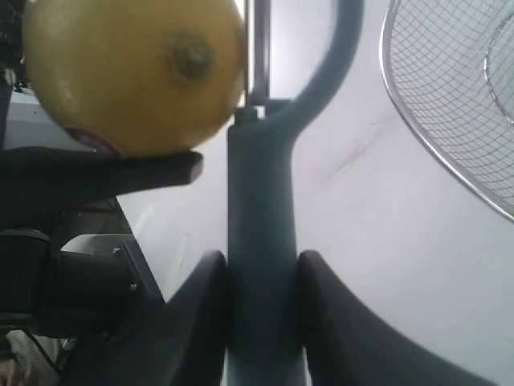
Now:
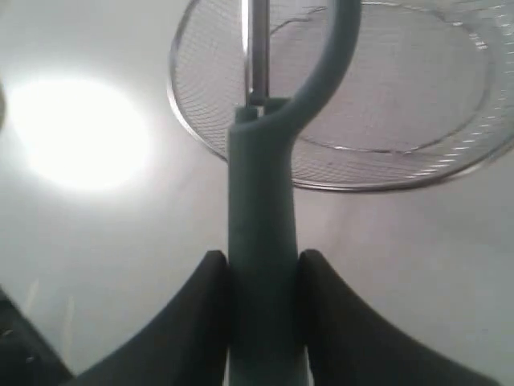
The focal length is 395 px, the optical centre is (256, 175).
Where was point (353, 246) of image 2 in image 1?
out of view
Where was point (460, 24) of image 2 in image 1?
out of view
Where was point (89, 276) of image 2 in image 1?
[206, 223]
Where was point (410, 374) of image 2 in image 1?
on the gripper
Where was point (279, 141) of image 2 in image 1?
moved
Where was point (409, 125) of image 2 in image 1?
out of view
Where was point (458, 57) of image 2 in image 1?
out of view
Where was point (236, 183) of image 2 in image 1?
moved
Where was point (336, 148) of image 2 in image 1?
out of view
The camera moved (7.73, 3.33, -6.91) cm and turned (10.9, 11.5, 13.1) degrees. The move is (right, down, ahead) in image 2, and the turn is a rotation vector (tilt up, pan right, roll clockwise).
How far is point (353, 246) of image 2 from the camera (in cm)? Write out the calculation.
In image 1: out of view, so can't triangulate
Depth: about 27.9 cm
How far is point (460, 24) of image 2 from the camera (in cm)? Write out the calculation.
In image 1: out of view, so can't triangulate
Depth: about 28.0 cm
